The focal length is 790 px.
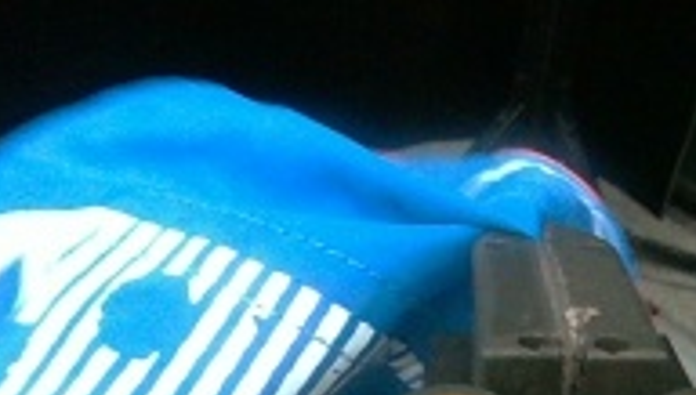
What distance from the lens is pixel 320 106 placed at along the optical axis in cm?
144.6

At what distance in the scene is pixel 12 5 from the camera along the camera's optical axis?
3.768ft

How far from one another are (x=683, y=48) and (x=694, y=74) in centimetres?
4.8

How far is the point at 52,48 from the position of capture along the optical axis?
3.949 ft

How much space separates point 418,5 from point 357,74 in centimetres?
16.0

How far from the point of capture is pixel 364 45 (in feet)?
4.572

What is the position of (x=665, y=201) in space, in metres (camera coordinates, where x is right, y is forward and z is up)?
(0.624, 1.484, -0.005)

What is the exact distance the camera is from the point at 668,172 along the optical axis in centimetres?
145.2

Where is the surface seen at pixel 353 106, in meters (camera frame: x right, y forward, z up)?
(0.016, 1.465, 0.163)

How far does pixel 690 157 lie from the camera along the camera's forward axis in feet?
4.982

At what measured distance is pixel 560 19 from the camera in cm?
141.9

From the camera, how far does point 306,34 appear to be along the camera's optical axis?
4.397ft

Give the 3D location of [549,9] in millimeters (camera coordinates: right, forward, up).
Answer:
(366, 1414, 340)

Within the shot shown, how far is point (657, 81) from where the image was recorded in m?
1.399
